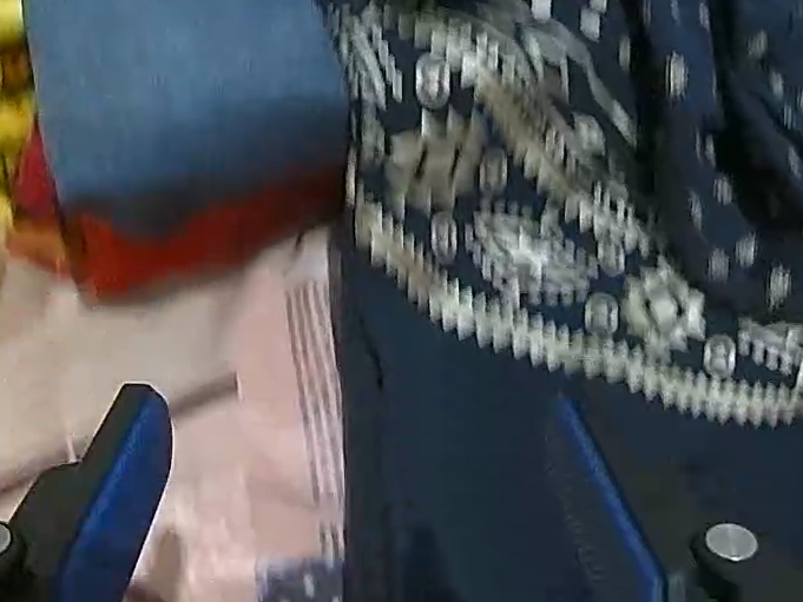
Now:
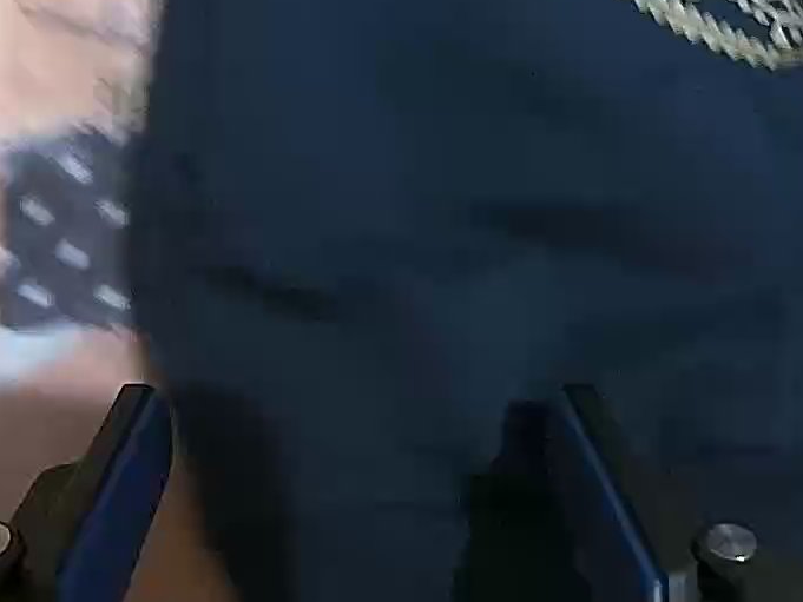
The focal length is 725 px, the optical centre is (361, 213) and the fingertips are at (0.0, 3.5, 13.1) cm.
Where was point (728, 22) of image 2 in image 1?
[758, 384]
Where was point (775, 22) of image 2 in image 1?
[799, 367]
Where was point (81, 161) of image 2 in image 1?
[310, 582]
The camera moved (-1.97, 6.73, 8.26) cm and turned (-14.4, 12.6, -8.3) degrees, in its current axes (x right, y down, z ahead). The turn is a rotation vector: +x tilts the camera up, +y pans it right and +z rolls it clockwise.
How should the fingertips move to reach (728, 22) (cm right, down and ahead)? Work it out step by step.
Same point in image 1: (758, 384)
Lens distortion: too large to triangulate
Estimated depth: about 17.1 cm
Right of the camera: about 9.8 cm
Down from the camera: about -5.1 cm
Offset = (right, down, depth) - fingertips = (9.8, -5.1, 17.1) - (0.0, 3.5, 13.1) = (9.8, -8.6, 4.0) cm
Between the fingers? no
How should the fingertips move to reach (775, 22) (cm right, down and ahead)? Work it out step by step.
Same point in image 1: (799, 367)
Lens distortion: too large to triangulate
Estimated depth: about 17.6 cm
Right of the camera: about 11.7 cm
Down from the camera: about -5.4 cm
Offset = (right, down, depth) - fingertips = (11.7, -5.4, 17.6) - (0.0, 3.5, 13.1) = (11.7, -8.9, 4.5) cm
Between the fingers? no
